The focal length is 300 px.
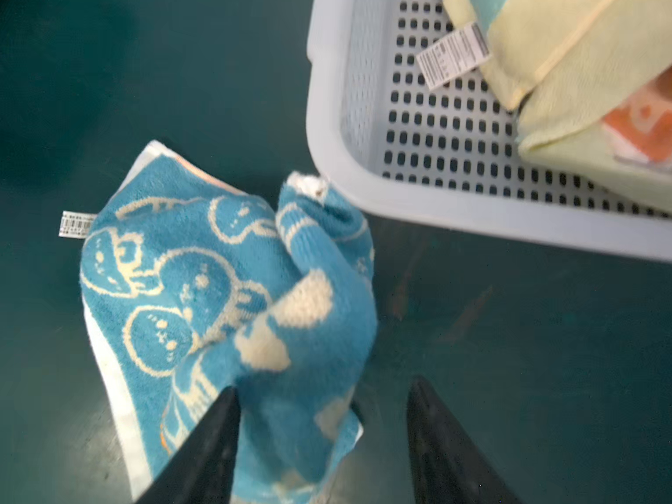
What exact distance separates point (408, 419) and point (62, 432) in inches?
9.18

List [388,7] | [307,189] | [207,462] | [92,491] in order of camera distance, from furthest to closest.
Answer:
[388,7]
[92,491]
[307,189]
[207,462]

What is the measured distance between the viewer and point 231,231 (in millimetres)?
153

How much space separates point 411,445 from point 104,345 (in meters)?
0.194

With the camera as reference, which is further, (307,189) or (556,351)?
(556,351)

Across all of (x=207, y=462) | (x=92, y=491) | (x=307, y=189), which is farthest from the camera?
(x=92, y=491)

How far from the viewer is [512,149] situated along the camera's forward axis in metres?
0.224

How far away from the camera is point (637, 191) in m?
0.188

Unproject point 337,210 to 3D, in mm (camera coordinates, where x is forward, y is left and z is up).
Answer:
(114, 0, 15)

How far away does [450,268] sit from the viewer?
21.5 cm

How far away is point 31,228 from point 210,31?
0.671ft

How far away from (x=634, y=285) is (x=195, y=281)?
281 millimetres

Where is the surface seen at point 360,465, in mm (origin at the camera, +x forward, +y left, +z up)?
(197, -14, -125)

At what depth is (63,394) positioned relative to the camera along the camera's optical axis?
0.632ft

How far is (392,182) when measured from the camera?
11.6 centimetres

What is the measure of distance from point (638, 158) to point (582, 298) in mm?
87

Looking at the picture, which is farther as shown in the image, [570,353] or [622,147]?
[570,353]

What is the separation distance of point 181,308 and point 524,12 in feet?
0.842

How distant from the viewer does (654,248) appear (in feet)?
0.384

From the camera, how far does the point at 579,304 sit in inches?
8.52

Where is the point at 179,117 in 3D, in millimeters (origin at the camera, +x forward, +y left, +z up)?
(221, 126, 101)

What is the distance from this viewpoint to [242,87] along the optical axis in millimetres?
226

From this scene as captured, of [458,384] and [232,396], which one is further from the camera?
[458,384]
